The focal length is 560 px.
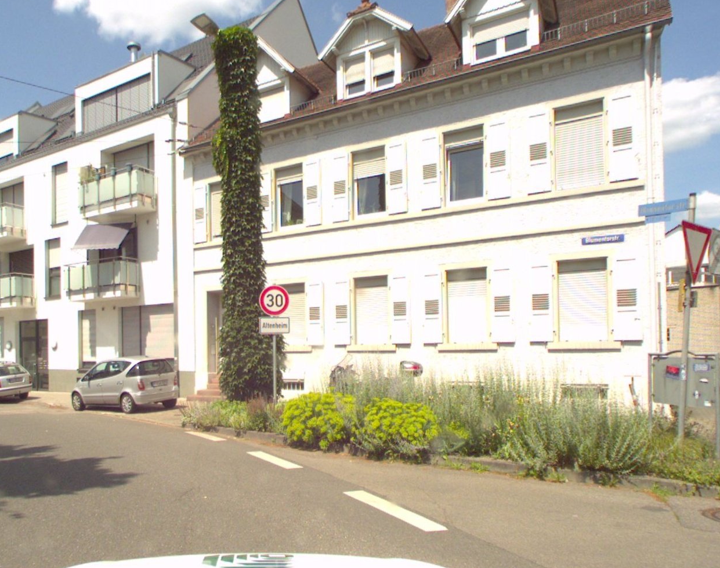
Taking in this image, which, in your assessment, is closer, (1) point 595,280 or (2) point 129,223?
(1) point 595,280

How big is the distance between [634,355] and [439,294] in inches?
175

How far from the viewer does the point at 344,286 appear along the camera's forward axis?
16537mm

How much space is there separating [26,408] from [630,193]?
17836 millimetres

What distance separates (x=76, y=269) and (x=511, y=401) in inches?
677

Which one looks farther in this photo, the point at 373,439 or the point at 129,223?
the point at 129,223

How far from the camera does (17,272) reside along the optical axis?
77.5 feet

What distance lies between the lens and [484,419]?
7826 millimetres

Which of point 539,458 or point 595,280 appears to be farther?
point 595,280

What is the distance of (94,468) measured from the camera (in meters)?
6.85

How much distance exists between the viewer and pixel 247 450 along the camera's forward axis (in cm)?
867

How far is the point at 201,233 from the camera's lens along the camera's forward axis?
1867cm

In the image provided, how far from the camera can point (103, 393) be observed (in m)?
15.1

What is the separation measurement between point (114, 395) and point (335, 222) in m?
8.08

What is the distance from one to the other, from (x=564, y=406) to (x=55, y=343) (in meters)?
19.7

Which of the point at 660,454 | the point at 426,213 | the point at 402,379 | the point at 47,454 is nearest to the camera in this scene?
the point at 660,454

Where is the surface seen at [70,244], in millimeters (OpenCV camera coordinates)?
(-11798, -1698, 21327)

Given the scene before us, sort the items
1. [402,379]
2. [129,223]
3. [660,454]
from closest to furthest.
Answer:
[660,454] < [402,379] < [129,223]

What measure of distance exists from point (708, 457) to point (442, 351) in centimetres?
821

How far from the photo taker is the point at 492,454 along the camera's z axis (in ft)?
26.3

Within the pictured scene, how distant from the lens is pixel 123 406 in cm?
1447

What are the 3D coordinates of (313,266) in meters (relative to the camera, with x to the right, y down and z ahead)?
(-1.49, -0.51, 16.99)

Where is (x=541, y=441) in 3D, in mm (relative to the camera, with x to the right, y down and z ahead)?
(2233, 2017, 7707)
